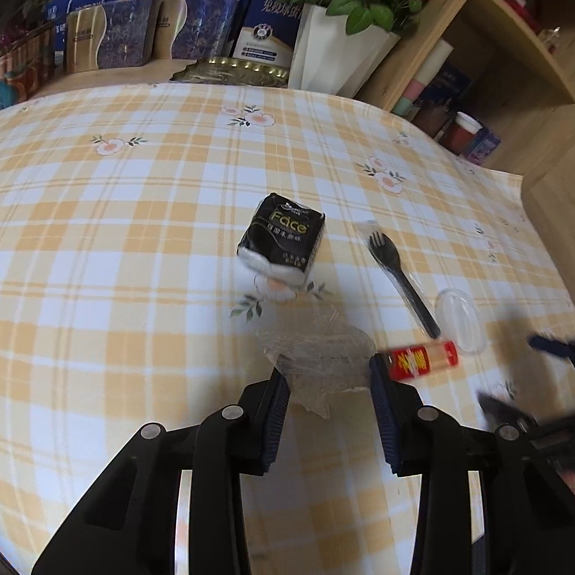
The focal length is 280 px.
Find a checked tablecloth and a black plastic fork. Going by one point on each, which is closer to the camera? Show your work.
Checked tablecloth: at (104, 241), depth: about 14.2 cm
Black plastic fork: at (401, 282), depth: about 23.0 cm
Depths: 14.2 < 23.0
Closer: checked tablecloth
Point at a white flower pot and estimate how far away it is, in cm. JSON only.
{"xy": [331, 56], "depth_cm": 32.9}
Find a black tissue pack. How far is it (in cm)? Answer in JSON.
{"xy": [281, 239], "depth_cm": 18.2}
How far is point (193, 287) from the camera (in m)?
0.157
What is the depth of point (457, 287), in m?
0.265
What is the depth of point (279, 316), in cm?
17.1
